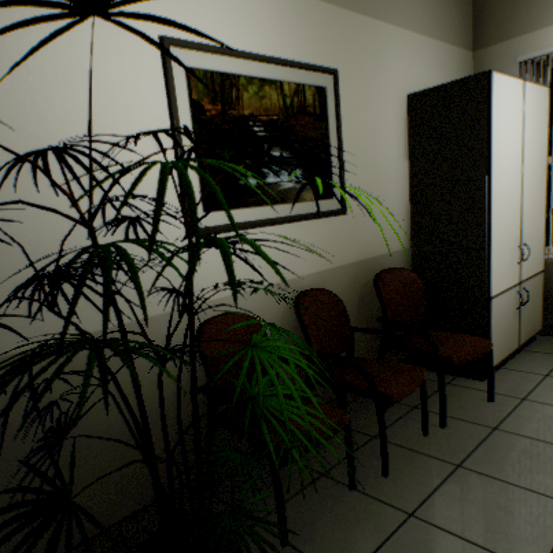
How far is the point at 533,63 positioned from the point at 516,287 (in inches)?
73.1

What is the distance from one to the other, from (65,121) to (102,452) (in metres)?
1.40

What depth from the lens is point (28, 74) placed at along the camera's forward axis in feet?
5.29

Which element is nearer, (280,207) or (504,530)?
(504,530)

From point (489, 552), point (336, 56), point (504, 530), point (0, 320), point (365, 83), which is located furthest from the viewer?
point (365, 83)

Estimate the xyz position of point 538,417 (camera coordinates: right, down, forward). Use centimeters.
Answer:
(158, 88, 280)

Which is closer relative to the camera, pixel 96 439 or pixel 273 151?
pixel 96 439

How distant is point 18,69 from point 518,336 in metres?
3.80

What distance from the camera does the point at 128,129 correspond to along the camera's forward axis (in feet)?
6.26

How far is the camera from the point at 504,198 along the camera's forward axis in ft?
10.9

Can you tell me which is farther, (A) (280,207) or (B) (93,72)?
(A) (280,207)

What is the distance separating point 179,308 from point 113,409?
0.54 m

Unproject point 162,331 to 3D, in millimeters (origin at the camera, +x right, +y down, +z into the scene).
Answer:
(-557, 268, 2049)

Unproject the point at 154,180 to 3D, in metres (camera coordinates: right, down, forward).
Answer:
(-0.57, -0.43, 2.01)

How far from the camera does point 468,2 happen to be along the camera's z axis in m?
4.25

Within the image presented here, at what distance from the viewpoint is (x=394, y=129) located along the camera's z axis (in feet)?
11.4

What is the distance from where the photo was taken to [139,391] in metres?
1.27

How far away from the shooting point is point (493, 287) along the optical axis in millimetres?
3285

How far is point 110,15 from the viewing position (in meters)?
0.87

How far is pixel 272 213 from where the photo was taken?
255 centimetres

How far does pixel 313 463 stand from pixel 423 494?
1.95 feet

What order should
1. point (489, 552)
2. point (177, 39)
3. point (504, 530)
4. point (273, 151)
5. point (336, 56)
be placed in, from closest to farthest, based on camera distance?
1. point (489, 552)
2. point (504, 530)
3. point (177, 39)
4. point (273, 151)
5. point (336, 56)

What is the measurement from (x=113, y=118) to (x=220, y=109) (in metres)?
0.60
